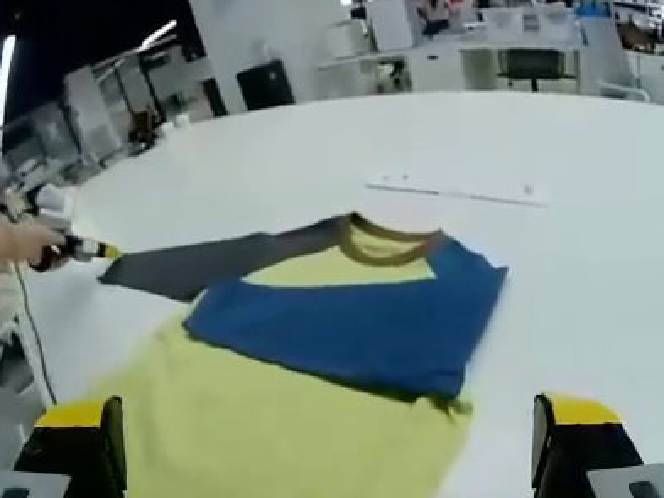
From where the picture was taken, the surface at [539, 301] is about 296 millimetres away.
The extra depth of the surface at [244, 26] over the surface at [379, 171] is 2068 millimetres.
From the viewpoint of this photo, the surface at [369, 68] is 3289 millimetres away.
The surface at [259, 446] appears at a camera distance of 253 millimetres.
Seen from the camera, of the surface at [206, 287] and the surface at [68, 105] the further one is the surface at [68, 105].
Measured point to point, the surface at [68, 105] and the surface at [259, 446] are 5959 millimetres apart.
